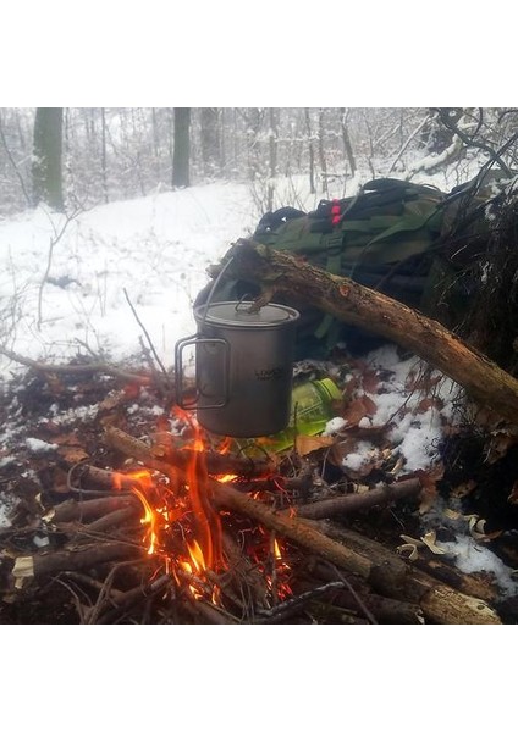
**How big is the cup lid along its longest side in inches? Digits only.**
4.2

